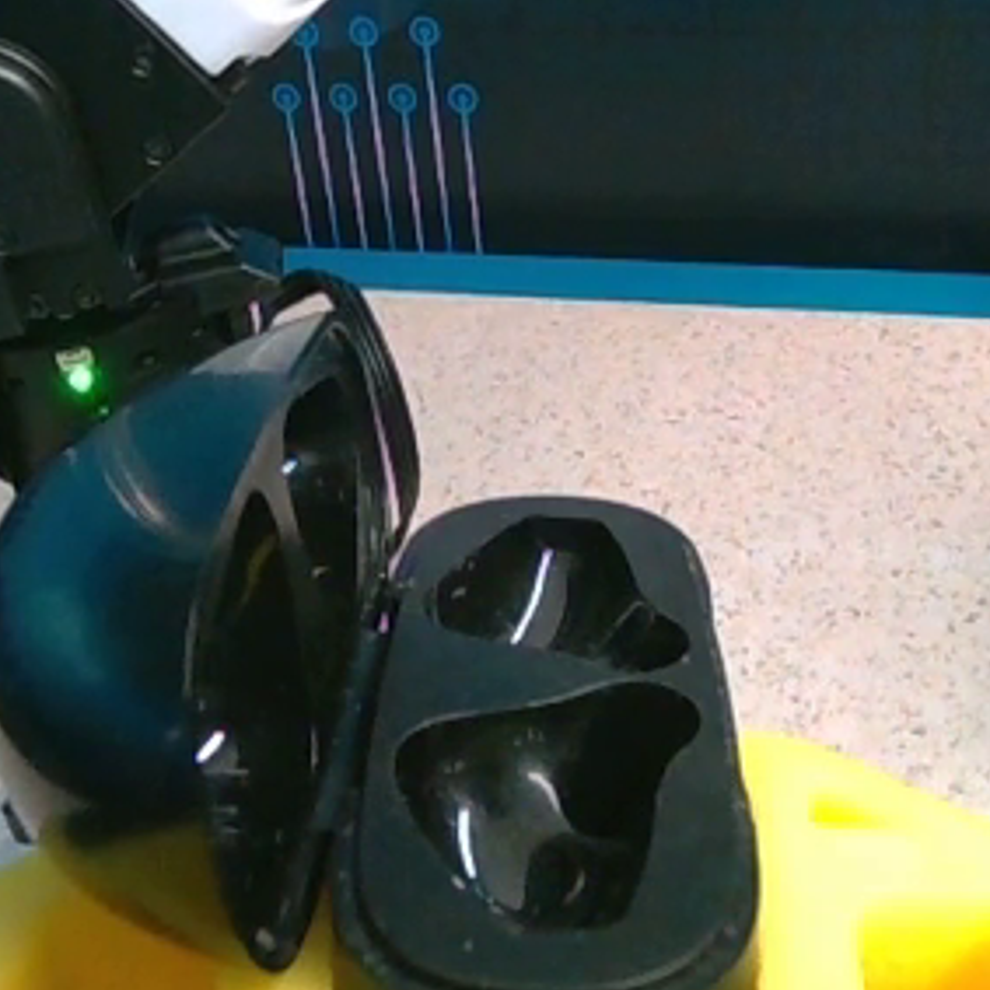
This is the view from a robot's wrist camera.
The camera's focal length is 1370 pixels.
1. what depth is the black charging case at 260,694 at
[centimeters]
7.0 cm
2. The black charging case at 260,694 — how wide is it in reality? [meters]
0.043 m
